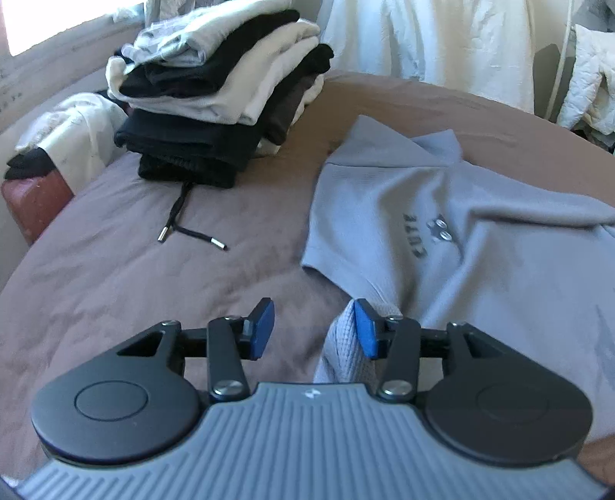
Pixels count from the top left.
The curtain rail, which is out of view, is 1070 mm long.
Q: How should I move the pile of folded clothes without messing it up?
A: Support it from underneath and keep it level so the layers don't slide apart.
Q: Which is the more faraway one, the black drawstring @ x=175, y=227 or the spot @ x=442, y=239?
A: That would be the black drawstring.
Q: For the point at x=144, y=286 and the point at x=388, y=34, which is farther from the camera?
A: The point at x=388, y=34 is further away.
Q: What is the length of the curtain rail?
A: 1070 mm
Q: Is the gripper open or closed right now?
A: The gripper is open, with a gap between its fingers.
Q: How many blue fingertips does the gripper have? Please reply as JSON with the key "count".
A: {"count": 2}
